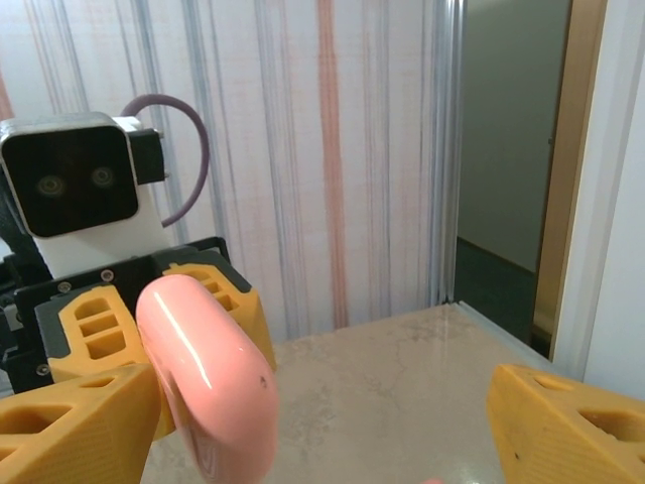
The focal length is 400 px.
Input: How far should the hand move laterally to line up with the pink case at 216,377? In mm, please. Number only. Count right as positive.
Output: -24
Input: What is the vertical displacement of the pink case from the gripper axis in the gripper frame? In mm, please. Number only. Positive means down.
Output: -5
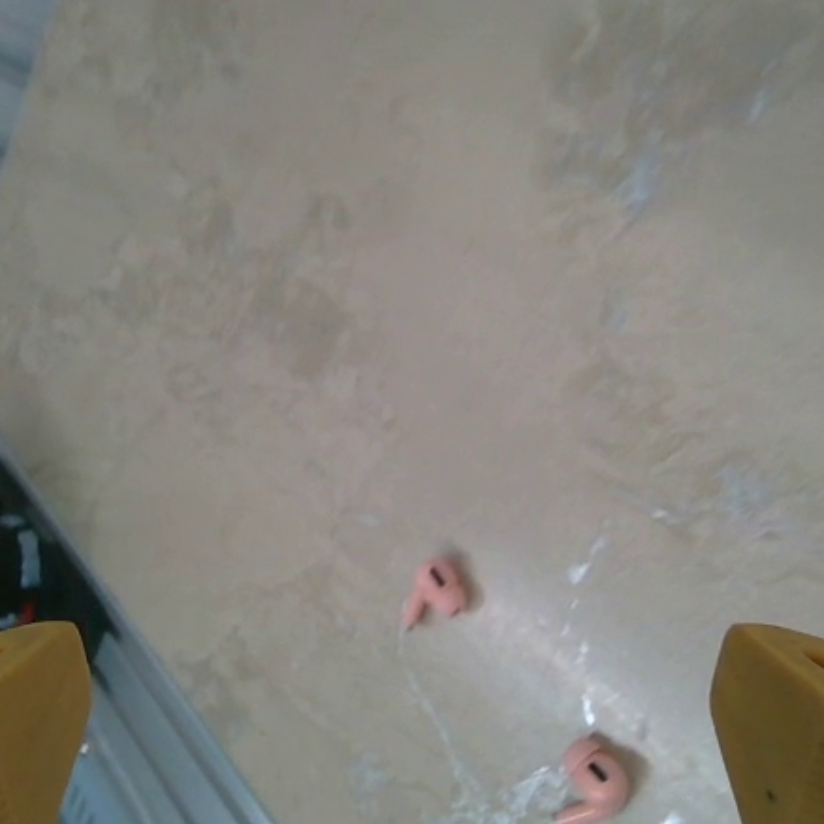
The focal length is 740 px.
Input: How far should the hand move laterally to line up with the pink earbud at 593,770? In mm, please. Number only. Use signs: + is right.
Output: 61
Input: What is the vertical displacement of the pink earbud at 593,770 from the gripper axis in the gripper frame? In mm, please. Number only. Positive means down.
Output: 138
